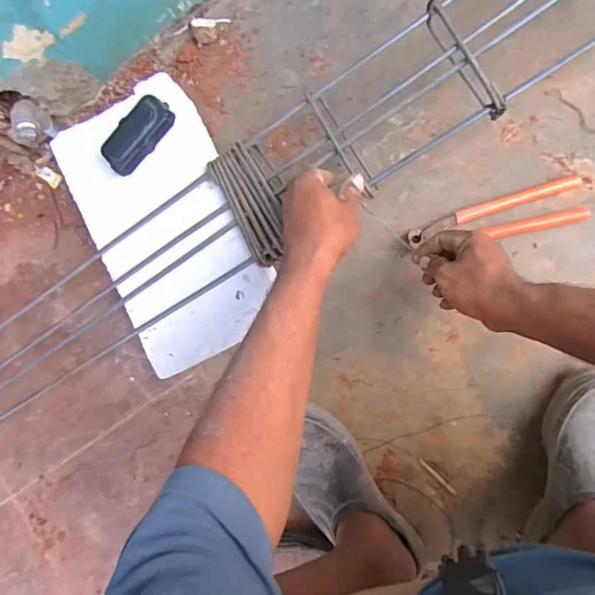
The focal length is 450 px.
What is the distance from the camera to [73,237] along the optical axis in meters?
0.73

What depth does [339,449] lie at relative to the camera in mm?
602

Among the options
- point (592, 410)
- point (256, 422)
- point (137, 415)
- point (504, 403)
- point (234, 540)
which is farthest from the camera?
point (137, 415)

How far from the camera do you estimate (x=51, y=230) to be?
73.0 centimetres

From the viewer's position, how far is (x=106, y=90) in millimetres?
691

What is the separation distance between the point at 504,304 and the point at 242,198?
32.5cm

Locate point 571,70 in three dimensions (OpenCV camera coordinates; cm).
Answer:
(35.1, -29.1, 58.0)

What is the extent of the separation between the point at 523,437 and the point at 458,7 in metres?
0.58

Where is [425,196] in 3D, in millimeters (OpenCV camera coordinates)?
(174, -138, 618)

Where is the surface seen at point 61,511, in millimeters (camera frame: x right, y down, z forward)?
(-378, 343, 724)

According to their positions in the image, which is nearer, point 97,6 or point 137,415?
point 97,6

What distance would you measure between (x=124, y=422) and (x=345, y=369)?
1.158ft

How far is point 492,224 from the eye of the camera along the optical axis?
23.77 inches

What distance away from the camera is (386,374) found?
2.091 ft

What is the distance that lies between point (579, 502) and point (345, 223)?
0.42 meters

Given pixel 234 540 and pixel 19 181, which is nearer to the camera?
pixel 234 540

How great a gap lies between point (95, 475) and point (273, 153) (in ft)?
1.88

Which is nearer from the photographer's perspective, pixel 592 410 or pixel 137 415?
pixel 592 410

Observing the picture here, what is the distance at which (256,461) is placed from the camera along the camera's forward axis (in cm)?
33.8

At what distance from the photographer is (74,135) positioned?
618mm

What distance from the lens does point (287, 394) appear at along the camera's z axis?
0.38 meters

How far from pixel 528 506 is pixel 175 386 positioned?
52.2 centimetres

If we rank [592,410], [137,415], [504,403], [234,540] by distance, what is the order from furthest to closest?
1. [137,415]
2. [504,403]
3. [592,410]
4. [234,540]
